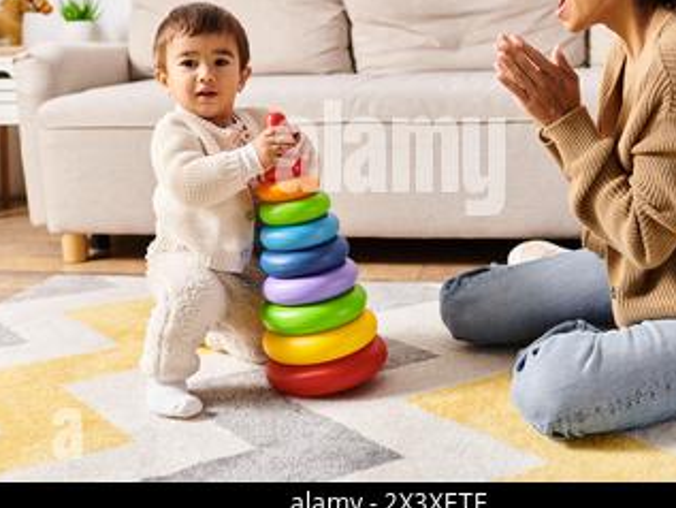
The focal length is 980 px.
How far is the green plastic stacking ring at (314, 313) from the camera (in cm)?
142.6
